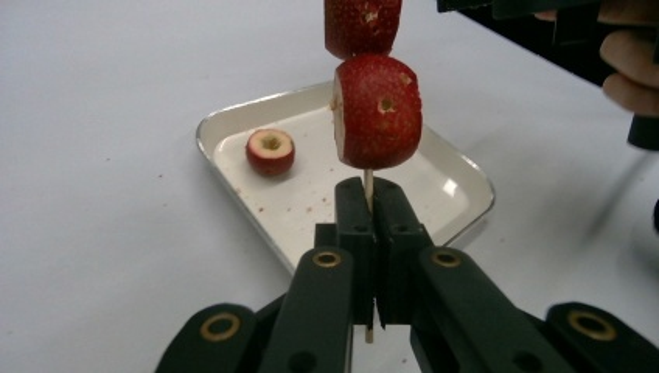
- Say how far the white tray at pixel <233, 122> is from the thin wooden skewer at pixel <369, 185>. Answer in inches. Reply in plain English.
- I get 6.0 in.
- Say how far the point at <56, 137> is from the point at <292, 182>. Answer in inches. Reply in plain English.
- I get 5.6 in.
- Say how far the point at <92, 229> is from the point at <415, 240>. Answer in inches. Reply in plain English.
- I get 6.4 in.
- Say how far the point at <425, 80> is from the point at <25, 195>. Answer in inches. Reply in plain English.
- I get 12.8 in.
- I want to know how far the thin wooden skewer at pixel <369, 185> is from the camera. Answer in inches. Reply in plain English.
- I'd say 3.8 in.
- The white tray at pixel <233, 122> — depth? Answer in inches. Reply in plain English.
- Depth: 8.8 in.
